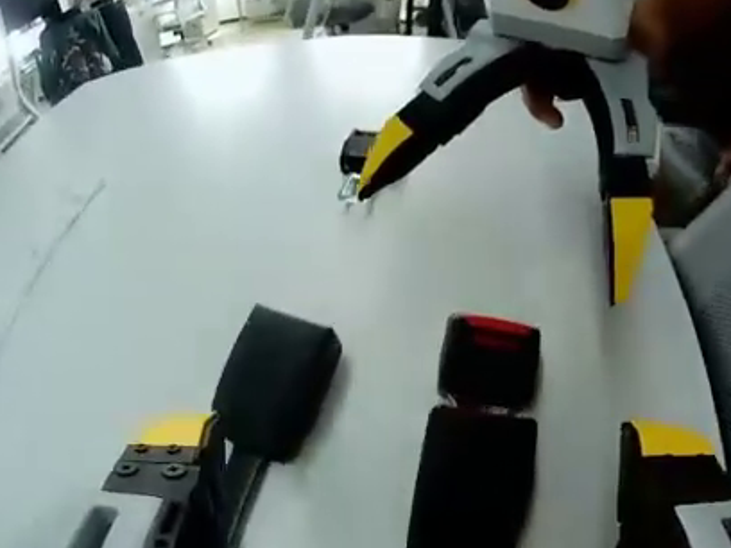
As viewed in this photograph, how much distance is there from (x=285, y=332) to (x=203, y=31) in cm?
440.3

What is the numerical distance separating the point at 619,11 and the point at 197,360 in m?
0.30

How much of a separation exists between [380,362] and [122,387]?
0.17m

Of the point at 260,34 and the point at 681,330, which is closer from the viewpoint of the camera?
the point at 681,330

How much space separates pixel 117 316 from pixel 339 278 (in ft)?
0.57

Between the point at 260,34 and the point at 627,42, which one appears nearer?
the point at 627,42

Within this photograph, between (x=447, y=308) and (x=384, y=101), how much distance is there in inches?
11.07

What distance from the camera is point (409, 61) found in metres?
0.48

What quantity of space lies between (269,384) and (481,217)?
18.9 cm

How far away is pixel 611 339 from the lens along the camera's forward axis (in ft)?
0.64

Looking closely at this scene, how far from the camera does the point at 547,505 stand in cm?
14.6

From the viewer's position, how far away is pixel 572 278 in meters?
0.23

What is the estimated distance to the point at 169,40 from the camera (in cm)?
315.5

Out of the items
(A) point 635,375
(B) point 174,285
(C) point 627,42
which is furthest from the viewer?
(B) point 174,285

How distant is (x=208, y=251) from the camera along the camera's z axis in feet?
0.89

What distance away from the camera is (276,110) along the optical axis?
408 millimetres

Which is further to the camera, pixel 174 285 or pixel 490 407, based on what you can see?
pixel 174 285

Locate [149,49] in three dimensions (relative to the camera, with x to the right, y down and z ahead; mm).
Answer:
(-2224, -2097, 2794)

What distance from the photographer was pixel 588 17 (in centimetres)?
12.1

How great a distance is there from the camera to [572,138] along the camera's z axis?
13.18 inches

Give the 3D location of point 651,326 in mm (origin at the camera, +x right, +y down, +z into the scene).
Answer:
(185, 40, 196)

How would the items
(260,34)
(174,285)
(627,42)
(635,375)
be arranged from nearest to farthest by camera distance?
1. (627,42)
2. (635,375)
3. (174,285)
4. (260,34)

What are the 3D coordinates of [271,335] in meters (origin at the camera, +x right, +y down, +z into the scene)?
(-0.049, 0.032, 0.190)
